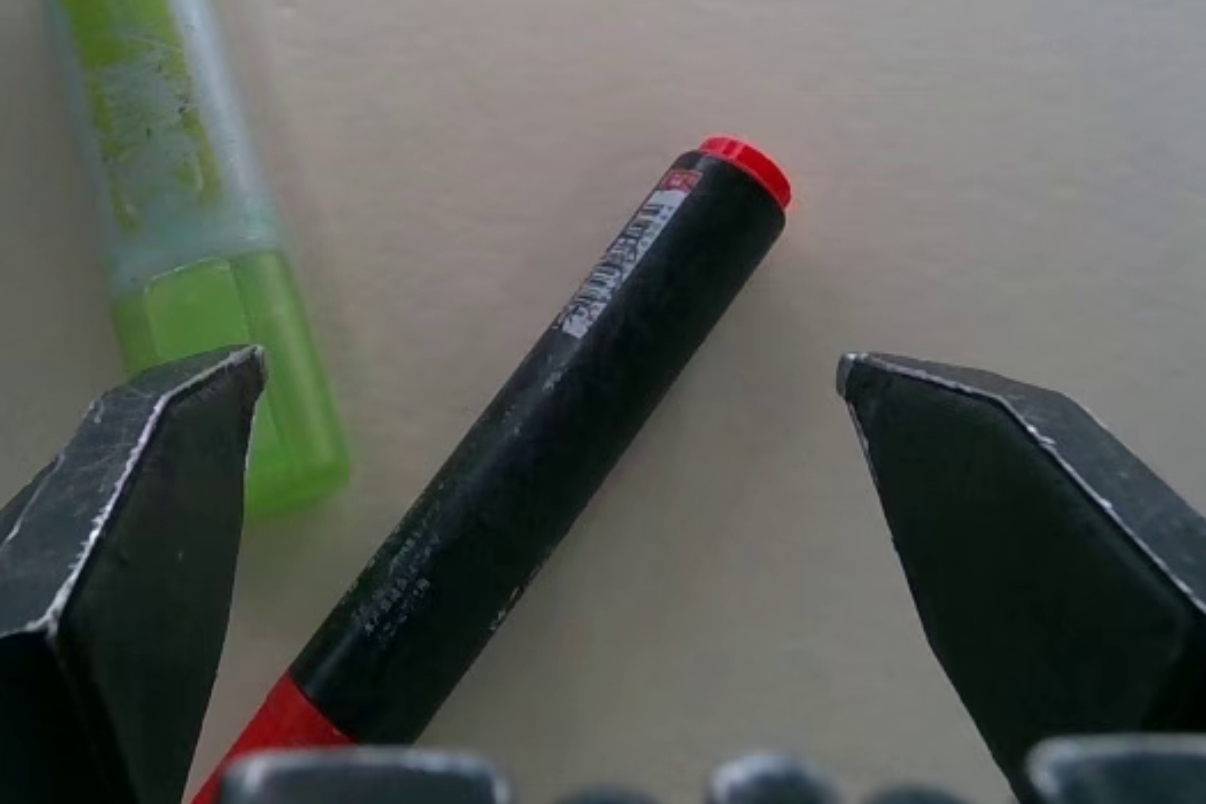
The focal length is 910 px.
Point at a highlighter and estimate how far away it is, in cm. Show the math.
Position in the image: (187, 175)
Endpoints: (102, 214), (258, 166)
Size in pixels = sqrt((258 - 102)^2 + (214 - 166)^2) = 163 px
Physical size ≈ 2.4 cm
Distance = focal length * physical size / size in pixels = 910 * 2.4 / 163 = 13.4 cm
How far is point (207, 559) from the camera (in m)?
0.079
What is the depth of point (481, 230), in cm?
14.5
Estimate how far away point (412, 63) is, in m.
0.154
